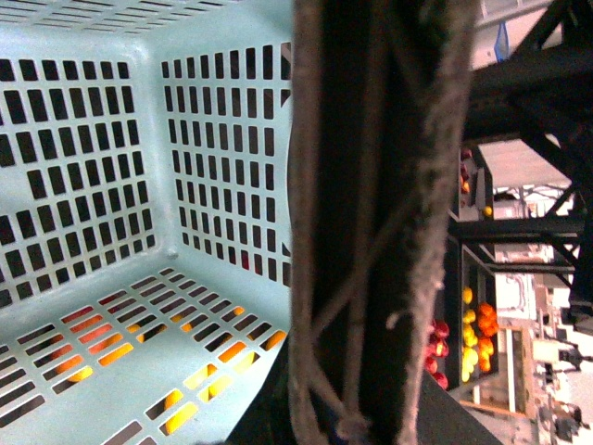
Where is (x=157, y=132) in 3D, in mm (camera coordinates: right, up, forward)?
(-120, 83, 320)

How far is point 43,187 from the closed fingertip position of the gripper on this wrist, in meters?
0.248

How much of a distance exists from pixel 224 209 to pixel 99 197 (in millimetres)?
99

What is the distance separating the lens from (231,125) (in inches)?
10.76

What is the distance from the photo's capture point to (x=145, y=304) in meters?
0.296

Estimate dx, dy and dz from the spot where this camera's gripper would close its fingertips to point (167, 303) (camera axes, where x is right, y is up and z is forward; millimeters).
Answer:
(-114, -41, 199)

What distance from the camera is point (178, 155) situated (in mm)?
318

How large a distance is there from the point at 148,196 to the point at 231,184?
0.091m

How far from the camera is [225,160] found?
0.288 meters

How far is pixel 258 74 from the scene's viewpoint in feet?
0.804

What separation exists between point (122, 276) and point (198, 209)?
0.289ft

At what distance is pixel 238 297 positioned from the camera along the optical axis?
0.316 metres

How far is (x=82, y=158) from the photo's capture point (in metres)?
0.279

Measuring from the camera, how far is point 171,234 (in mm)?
353

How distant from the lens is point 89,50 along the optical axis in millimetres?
266

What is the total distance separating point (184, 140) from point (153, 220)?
0.084m

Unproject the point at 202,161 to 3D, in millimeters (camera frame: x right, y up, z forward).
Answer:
(-77, 54, 304)

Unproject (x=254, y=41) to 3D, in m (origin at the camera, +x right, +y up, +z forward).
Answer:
(-0.027, 0.120, 0.237)

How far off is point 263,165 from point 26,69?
0.166m

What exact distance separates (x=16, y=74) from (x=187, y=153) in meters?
0.122
